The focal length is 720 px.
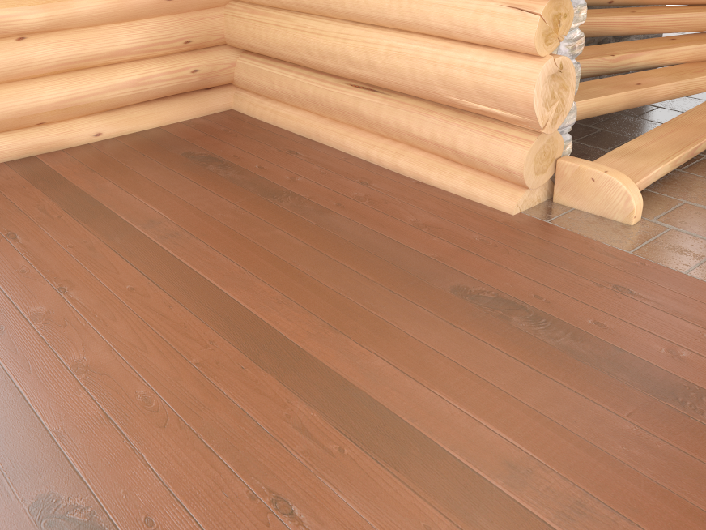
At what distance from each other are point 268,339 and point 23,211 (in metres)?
2.19

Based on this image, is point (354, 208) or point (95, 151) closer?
point (354, 208)

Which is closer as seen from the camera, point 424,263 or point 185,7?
point 424,263

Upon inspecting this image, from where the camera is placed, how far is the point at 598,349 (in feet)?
9.60

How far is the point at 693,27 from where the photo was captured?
5.51 meters

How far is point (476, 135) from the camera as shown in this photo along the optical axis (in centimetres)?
419

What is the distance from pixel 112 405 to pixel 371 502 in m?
1.10

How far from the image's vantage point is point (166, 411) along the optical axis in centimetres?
271

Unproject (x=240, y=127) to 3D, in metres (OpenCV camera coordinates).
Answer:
(-0.89, -1.09, 5.70)

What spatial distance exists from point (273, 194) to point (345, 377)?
192 centimetres

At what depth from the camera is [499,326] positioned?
310cm

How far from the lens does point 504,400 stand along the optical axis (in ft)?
8.76

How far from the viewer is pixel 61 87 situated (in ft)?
17.2

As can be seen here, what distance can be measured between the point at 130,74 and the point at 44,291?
2.54 meters

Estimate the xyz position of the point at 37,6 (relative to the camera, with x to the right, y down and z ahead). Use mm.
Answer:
(-2145, -1762, 4937)

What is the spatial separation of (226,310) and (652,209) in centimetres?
250

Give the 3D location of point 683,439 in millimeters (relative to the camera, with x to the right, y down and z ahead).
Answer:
(1142, 602, 2451)

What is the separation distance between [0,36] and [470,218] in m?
3.42

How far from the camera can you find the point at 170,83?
5722 millimetres

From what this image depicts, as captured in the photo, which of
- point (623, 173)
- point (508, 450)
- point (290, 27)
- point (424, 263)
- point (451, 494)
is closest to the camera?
point (451, 494)

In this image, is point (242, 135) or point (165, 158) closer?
point (165, 158)

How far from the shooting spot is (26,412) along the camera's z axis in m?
2.74

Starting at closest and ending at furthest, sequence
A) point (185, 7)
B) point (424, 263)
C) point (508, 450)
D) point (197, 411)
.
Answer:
point (508, 450)
point (197, 411)
point (424, 263)
point (185, 7)
